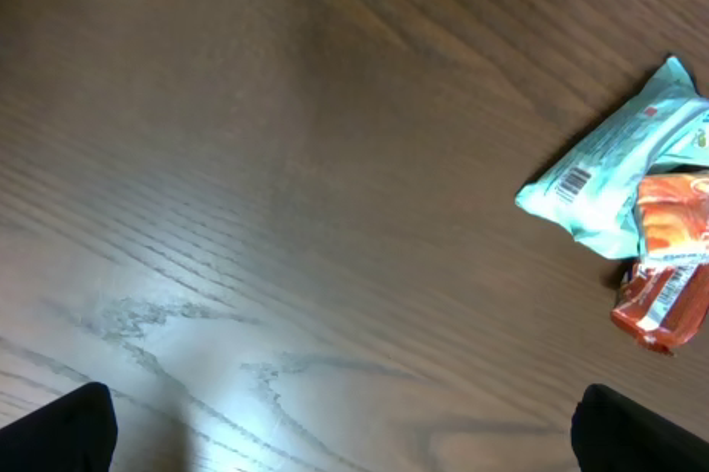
Relative to the jaws and in their own frame, the green packet near (670, 130) is 17.5 centimetres right, 0.7 centimetres up and 19.1 centimetres forward.
Relative to the jaws, the side-to-side position of the orange packet near (666, 301) is 19.6 centimetres right.
Along the tool axis, the orange packet near (666, 301) sits beyond the tool tip by 17.9 centimetres.
